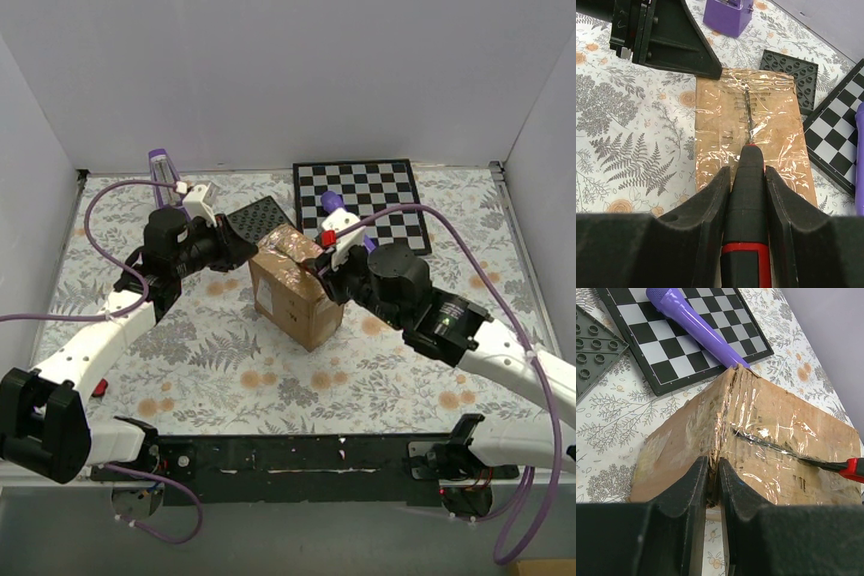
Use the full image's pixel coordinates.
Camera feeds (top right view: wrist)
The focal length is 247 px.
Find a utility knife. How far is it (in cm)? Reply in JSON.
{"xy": [747, 225], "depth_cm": 10.1}
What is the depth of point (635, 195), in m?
0.397
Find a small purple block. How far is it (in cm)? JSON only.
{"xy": [729, 9], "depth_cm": 52.6}
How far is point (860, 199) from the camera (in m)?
0.413
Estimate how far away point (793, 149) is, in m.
0.235
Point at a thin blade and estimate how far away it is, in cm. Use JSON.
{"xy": [750, 122], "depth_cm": 24.0}
